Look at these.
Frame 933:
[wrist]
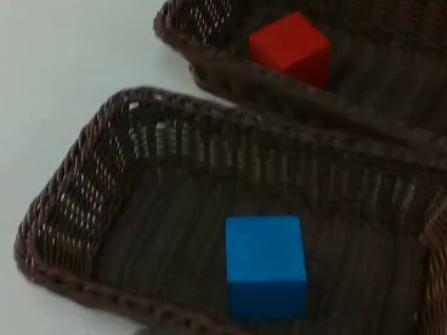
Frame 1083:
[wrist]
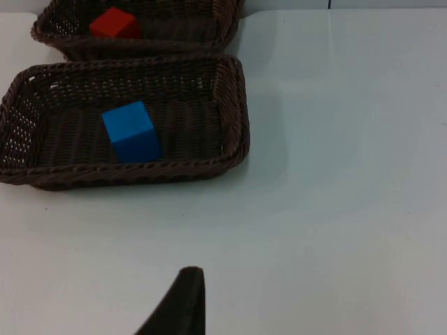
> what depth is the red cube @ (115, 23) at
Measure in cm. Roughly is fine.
61 centimetres
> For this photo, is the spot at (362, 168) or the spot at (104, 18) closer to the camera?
the spot at (362, 168)
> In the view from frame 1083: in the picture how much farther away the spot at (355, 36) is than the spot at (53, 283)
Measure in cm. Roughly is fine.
23 centimetres
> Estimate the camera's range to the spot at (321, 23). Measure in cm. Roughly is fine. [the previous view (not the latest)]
72 centimetres
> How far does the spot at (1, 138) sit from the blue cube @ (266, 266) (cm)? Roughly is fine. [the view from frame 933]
28 centimetres
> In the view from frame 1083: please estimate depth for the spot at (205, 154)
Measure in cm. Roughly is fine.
51 centimetres
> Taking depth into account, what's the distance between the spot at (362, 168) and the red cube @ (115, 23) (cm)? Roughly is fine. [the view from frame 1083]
39 centimetres
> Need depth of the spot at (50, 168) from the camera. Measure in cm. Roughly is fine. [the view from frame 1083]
44 centimetres
